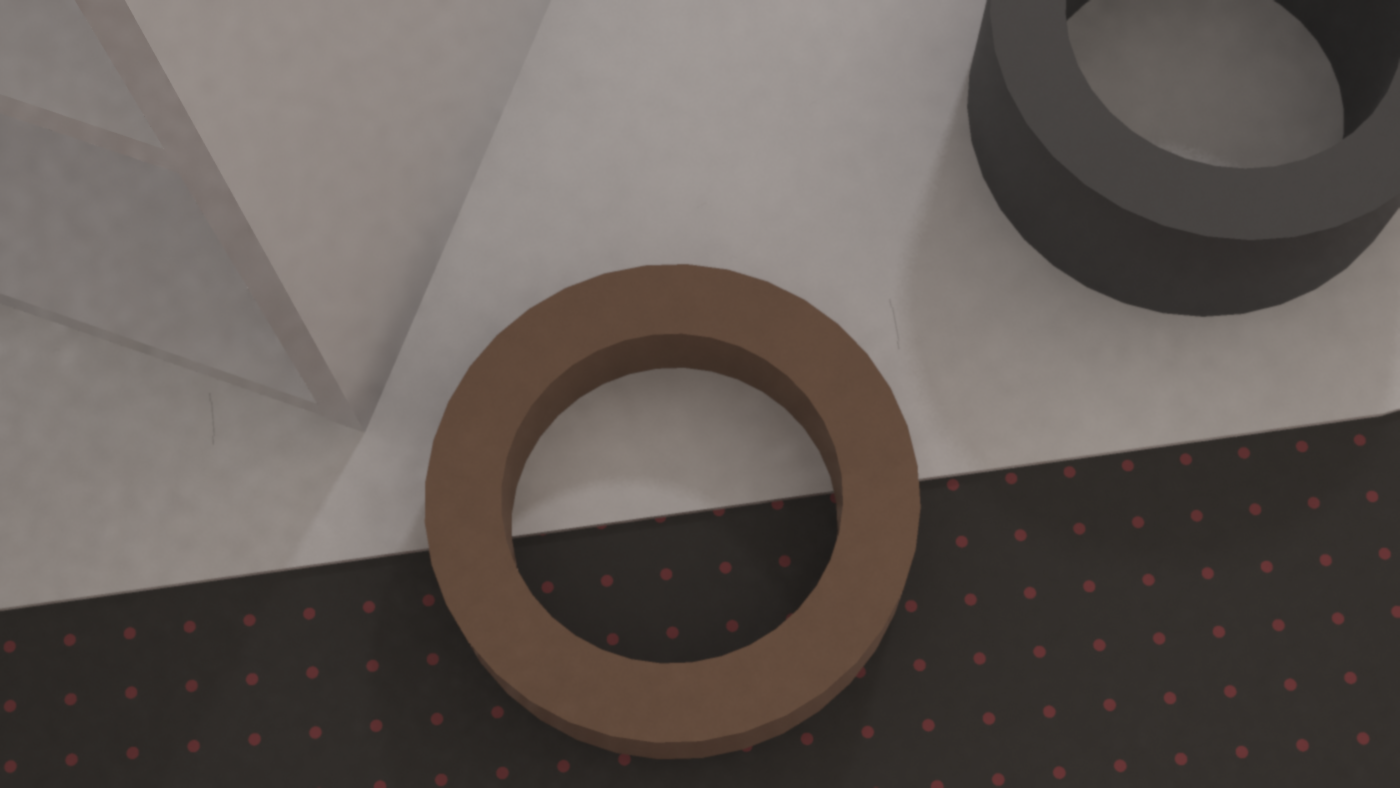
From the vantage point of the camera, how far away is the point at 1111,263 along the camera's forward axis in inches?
19.17

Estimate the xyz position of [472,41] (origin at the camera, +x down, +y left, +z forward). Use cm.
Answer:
(-8.0, 5.2, 47.5)

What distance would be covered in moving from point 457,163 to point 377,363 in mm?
52

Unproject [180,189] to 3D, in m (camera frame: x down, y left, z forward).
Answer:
(-0.049, 0.125, 0.505)

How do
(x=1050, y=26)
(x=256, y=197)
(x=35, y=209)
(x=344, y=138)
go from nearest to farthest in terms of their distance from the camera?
(x=256, y=197) → (x=344, y=138) → (x=1050, y=26) → (x=35, y=209)

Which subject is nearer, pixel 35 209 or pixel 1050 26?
pixel 1050 26

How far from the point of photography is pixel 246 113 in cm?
35.7

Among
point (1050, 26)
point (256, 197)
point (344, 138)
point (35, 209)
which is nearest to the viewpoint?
point (256, 197)

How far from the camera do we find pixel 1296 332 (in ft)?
1.642

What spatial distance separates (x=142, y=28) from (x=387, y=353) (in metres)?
0.190

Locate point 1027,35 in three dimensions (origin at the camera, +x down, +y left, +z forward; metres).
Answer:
(-0.081, -0.074, 0.473)

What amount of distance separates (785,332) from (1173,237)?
0.291ft

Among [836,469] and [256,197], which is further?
[836,469]

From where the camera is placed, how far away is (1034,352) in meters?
0.500

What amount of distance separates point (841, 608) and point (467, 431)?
92 mm

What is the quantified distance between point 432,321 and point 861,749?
144 millimetres

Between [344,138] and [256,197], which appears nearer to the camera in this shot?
[256,197]

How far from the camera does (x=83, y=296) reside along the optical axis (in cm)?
49.7

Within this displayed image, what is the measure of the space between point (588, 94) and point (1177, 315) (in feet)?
0.506

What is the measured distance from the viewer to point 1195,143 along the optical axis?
1.694ft

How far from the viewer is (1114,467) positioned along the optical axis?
0.493 meters

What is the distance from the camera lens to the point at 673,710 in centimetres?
45.0

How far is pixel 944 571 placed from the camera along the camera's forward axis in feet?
1.593
